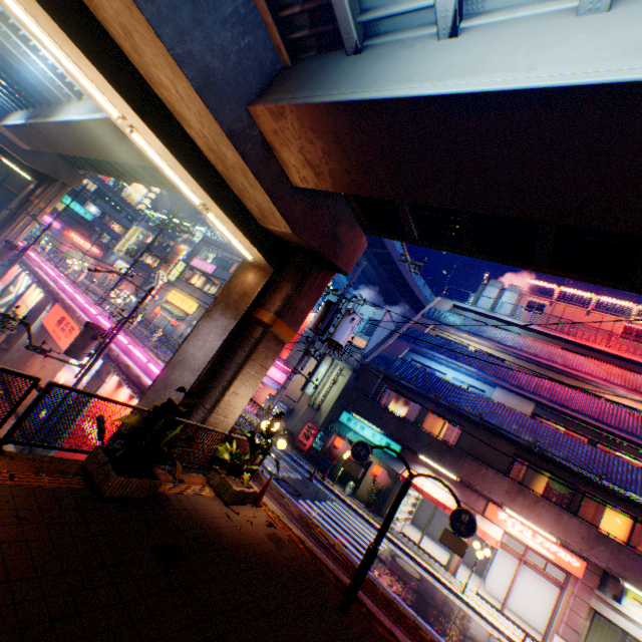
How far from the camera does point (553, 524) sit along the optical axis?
46.6 ft

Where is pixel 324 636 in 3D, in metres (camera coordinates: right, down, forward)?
(0.06, 5.67, 5.77)

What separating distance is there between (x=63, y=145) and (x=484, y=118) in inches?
910

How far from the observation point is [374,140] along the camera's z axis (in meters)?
5.59

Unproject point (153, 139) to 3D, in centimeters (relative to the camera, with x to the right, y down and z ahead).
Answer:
(-365, -395, 701)

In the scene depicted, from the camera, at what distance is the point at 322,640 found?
18.5ft

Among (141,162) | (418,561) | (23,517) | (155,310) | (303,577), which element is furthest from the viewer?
(155,310)

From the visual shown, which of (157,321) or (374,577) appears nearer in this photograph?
(374,577)

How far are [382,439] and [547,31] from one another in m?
19.2

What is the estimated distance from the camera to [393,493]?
730 inches

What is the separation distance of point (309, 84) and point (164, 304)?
33.9 meters

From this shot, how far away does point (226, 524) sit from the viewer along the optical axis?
7.31 meters

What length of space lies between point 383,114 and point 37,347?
15.3m

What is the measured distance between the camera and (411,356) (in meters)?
23.7

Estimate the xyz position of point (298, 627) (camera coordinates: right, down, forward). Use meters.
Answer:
(-0.39, 5.33, 5.58)

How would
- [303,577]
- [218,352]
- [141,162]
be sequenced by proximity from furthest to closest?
[141,162]
[218,352]
[303,577]

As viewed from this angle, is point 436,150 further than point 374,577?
No

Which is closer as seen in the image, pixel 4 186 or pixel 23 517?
pixel 23 517

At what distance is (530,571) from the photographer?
16922 mm

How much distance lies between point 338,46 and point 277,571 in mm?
10652

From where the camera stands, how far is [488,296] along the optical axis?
88.8ft

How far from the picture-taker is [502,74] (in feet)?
13.0

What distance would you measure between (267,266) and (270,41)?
5724 mm
